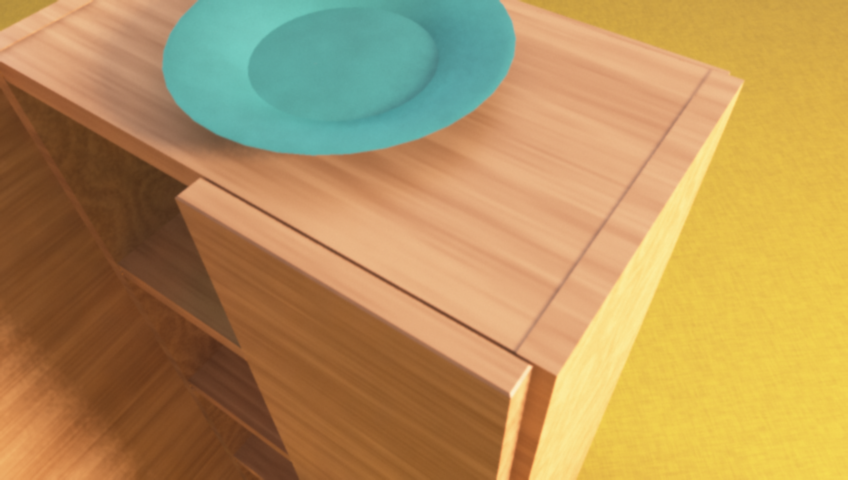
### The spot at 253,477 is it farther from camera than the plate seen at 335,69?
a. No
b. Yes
b

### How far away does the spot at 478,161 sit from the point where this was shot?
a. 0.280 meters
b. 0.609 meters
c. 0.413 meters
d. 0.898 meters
a

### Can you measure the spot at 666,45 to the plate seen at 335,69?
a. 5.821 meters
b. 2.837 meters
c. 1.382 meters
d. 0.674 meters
c

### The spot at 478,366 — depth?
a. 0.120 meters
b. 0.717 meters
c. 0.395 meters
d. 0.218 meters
d

